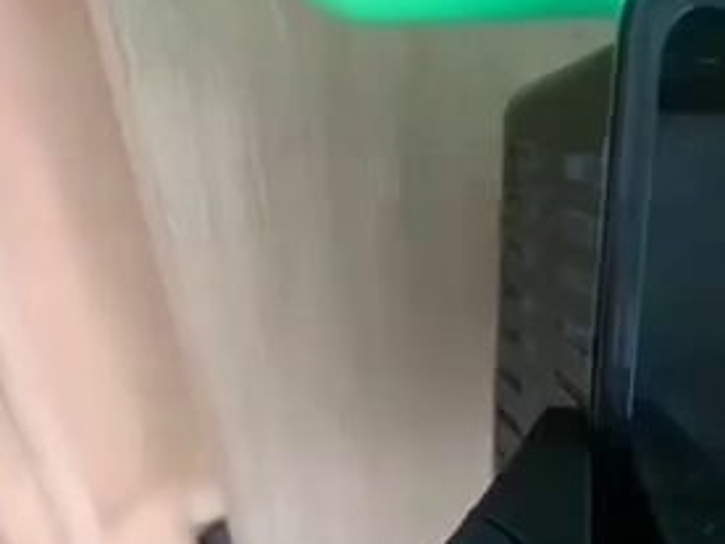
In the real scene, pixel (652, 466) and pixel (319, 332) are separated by 0.107 m, point to point.
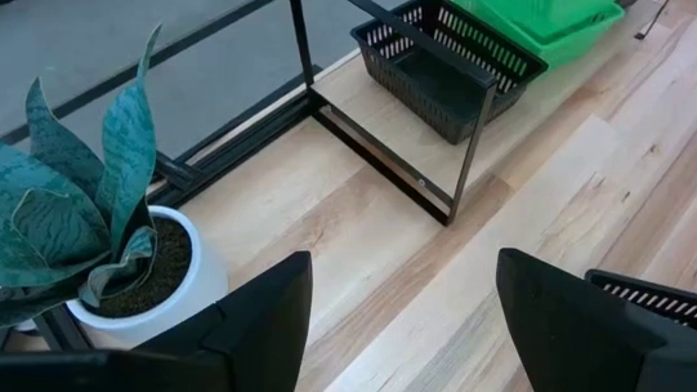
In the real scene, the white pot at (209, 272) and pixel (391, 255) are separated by 0.158 m, point to point.
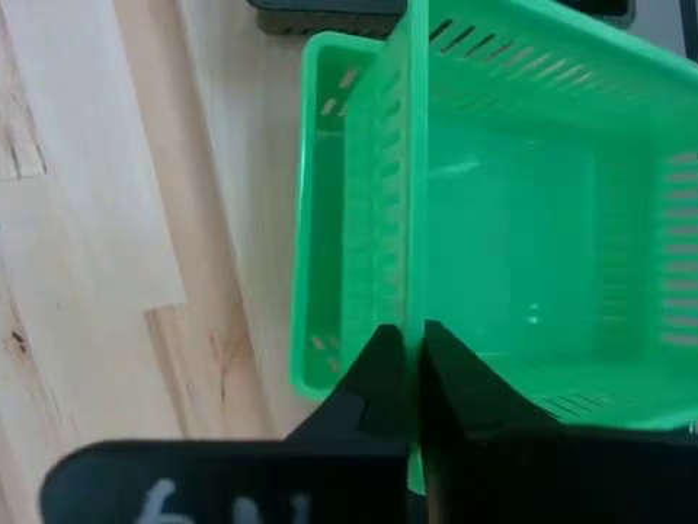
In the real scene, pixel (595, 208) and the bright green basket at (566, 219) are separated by 0.017 m, point to point.
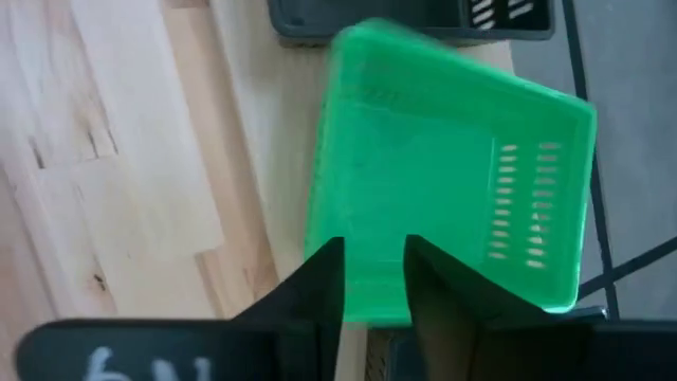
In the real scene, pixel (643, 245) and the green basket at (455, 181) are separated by 2.176 m, point to point.
